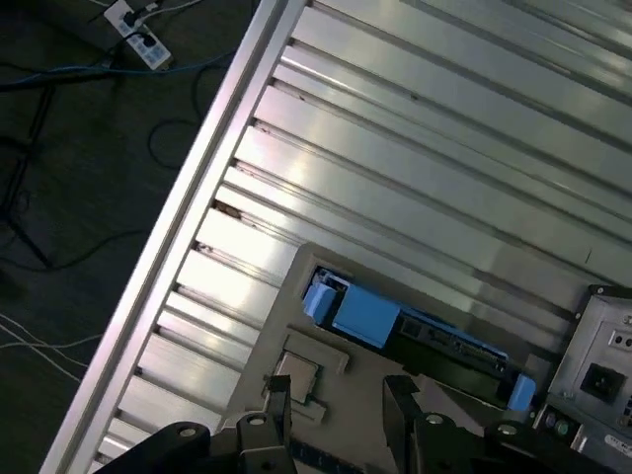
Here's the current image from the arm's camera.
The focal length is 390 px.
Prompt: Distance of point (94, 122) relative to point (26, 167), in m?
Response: 0.24 meters

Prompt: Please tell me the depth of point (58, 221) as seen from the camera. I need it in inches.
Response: 46 inches

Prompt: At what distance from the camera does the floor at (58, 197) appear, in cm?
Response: 117 centimeters

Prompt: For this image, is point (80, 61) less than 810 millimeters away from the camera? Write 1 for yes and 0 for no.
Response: 0

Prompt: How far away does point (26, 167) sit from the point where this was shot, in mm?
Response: 1155 millimeters

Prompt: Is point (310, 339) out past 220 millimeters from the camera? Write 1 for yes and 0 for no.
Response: 1

